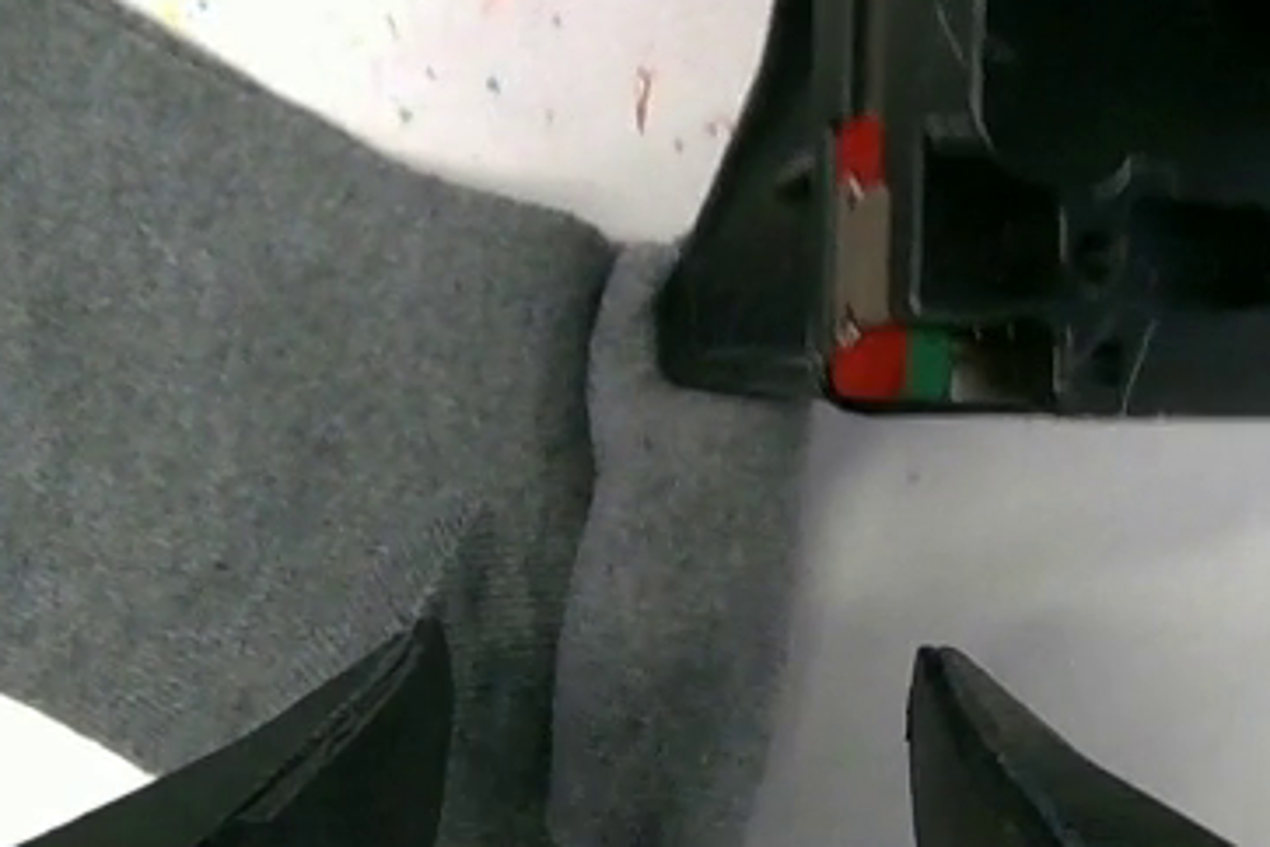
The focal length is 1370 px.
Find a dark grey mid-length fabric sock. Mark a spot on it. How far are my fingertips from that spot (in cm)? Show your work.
Where the fingertips would meet: pixel (678, 672), depth ≈ 14.9 cm
Dark grey mid-length fabric sock: pixel (57, 362), depth ≈ 18.2 cm
Forward = object depth - fingertip depth = 18.2 - 14.9 = 3.3 cm
Right of the fingertips ≈ -8.5 cm
Down from the fingertips ≈ -3.7 cm
Distance = sqrt(forward^2 + right^2 + down^2) = sqrt(3.3^2 + (-8.5)^2 + (-3.7)^2) = 9.8 cm
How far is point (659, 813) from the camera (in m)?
0.184
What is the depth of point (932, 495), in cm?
20.1
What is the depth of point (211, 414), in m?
0.186
